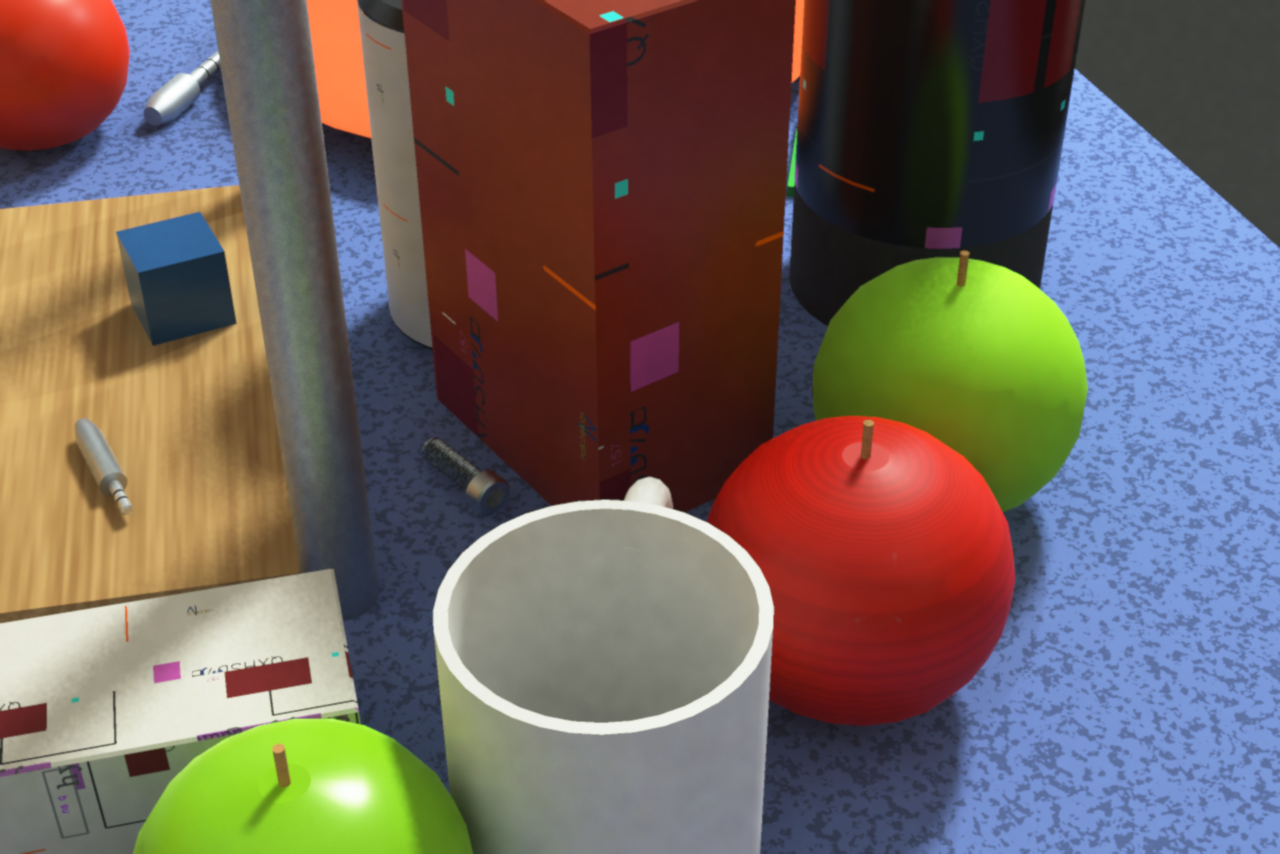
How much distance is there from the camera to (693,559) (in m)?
0.412

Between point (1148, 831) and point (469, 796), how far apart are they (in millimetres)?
170

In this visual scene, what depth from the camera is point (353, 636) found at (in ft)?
1.623

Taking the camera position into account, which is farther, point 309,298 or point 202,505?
point 202,505

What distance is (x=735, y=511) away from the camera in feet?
1.452

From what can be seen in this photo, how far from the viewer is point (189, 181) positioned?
69.5cm

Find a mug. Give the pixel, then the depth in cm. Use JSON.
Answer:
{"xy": [606, 655], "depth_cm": 44.0}

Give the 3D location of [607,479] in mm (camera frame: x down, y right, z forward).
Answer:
(15, -9, 506)

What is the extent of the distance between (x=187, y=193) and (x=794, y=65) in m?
0.247

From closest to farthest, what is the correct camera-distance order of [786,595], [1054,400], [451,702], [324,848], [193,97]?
[324,848], [451,702], [786,595], [1054,400], [193,97]

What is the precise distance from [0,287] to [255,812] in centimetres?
31.9

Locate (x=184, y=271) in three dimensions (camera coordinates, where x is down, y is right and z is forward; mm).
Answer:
(-50, -146, 578)

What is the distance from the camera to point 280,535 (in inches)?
20.17

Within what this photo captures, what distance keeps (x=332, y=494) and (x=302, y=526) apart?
1.5cm

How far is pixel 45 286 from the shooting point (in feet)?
2.023

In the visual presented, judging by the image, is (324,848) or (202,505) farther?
(202,505)

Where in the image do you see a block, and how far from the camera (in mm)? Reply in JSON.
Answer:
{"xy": [177, 278], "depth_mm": 578}

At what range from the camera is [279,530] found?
514 millimetres

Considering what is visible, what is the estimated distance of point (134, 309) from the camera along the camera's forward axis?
0.603m
